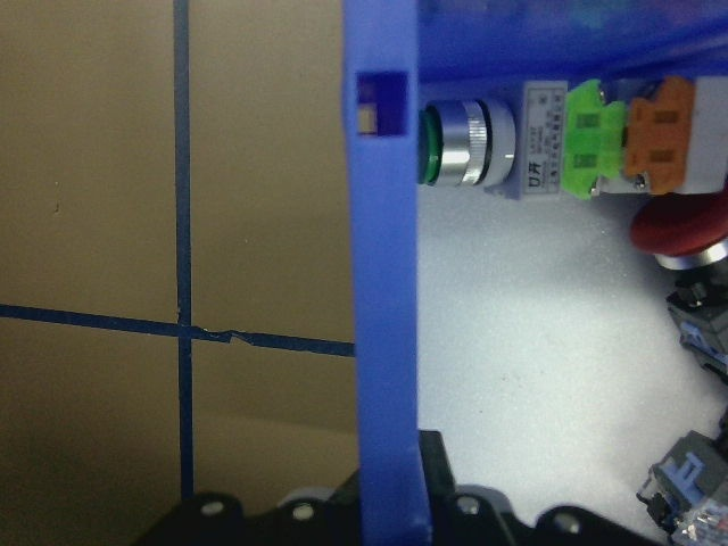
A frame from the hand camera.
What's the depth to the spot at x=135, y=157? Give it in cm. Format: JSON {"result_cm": 35.9}
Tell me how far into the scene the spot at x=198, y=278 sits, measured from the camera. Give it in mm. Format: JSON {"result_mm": 370}
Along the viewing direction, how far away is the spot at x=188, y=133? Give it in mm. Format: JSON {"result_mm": 350}
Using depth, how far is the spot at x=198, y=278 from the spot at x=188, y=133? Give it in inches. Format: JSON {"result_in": 3.9}
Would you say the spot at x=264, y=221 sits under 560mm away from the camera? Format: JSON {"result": true}
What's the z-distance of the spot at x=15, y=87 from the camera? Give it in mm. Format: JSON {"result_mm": 360}
